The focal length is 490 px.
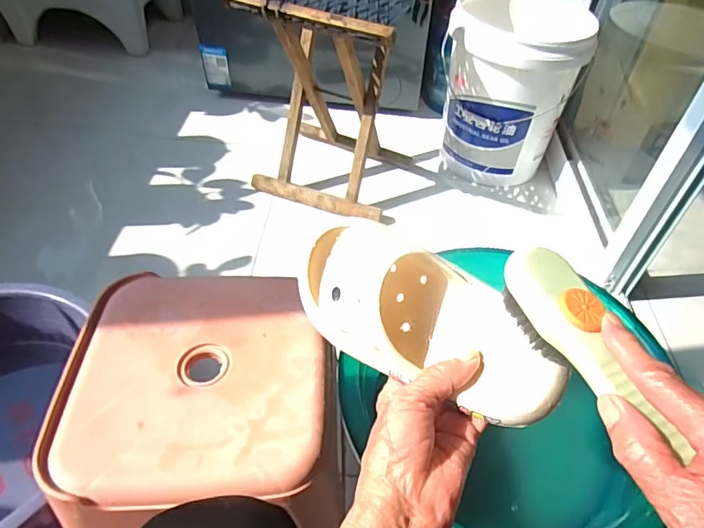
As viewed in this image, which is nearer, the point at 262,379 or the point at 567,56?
the point at 262,379

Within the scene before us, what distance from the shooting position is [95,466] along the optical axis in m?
0.43

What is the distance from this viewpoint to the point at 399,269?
35.9cm

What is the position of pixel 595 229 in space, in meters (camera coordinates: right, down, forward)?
(0.509, -0.071, 0.980)

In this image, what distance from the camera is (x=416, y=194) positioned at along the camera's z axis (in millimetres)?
1165

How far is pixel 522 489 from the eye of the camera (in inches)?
24.99

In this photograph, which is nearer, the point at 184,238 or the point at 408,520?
the point at 408,520

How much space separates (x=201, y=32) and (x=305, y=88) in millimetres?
454

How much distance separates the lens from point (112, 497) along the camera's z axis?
0.42 m

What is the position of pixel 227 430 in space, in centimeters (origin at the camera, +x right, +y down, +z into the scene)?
(-11.0, 14.9, 45.3)

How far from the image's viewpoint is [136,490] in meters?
0.42

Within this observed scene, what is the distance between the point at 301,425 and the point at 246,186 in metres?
0.80

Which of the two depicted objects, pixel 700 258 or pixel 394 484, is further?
pixel 700 258

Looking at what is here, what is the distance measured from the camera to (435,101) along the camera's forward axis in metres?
1.38

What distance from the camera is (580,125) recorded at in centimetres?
114.3

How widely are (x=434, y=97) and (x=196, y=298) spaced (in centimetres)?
105.7

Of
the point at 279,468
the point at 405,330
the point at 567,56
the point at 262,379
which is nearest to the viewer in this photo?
the point at 405,330

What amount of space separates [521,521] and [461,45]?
2.896 feet

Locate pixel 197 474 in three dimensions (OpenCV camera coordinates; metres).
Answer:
(-0.127, 0.175, 0.427)

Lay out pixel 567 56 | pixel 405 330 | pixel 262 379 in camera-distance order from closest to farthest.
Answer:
pixel 405 330
pixel 262 379
pixel 567 56

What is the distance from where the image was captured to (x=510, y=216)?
110.1 cm

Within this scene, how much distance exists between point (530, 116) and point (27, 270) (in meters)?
1.66

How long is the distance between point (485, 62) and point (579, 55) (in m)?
0.19
